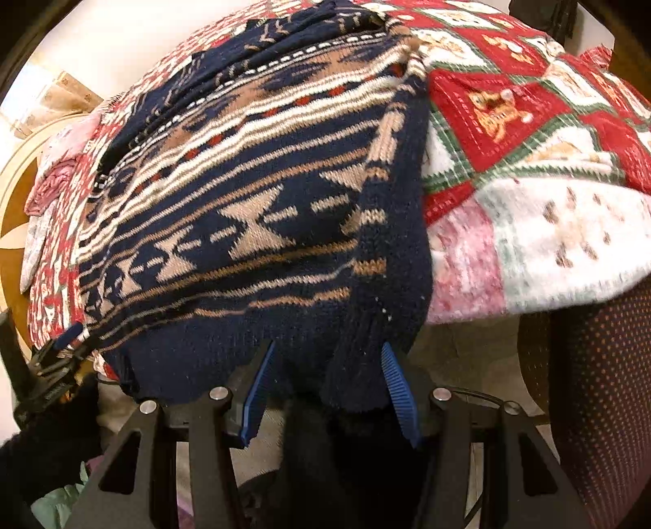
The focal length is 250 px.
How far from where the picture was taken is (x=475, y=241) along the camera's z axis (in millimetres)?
100

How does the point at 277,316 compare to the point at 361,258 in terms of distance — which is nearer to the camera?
the point at 361,258

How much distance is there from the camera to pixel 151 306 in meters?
0.176

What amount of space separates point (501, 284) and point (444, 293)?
0.027 meters

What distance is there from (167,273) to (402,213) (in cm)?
17.4

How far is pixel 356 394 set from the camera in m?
0.107

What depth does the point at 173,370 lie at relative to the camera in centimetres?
15.6

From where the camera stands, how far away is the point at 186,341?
160 mm

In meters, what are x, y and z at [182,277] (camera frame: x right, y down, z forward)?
(-0.109, -0.002, 0.165)

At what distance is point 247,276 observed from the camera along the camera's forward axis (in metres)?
0.157

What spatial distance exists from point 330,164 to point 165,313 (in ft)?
0.564

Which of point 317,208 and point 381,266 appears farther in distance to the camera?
point 317,208

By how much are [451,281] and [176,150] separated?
0.247 m

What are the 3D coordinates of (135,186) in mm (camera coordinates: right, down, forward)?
(-205, -101, 194)

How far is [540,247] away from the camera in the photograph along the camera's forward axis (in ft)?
0.250

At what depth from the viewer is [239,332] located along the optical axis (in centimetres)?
14.6

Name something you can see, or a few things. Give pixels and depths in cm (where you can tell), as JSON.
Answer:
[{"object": "dark dotted chair", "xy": [602, 386]}, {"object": "sweater", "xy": [252, 204], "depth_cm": 15.3}, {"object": "blanket", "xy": [508, 135], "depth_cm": 11.4}]

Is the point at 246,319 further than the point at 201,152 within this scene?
No
